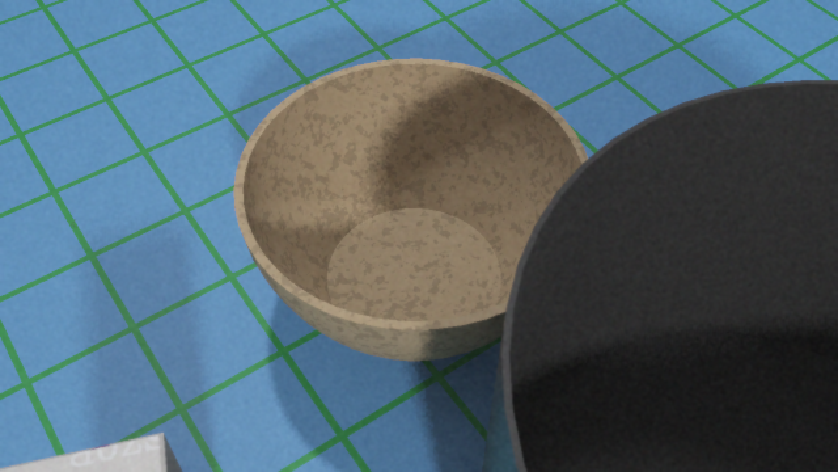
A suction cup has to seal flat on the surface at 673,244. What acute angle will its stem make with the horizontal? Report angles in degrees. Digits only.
0
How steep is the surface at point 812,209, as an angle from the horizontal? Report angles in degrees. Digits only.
90
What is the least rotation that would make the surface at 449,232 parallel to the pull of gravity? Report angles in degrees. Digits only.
90
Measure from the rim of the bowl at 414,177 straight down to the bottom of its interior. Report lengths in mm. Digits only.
48
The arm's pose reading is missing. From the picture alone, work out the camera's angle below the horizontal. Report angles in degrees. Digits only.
52
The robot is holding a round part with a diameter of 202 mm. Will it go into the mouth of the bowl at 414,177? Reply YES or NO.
NO.
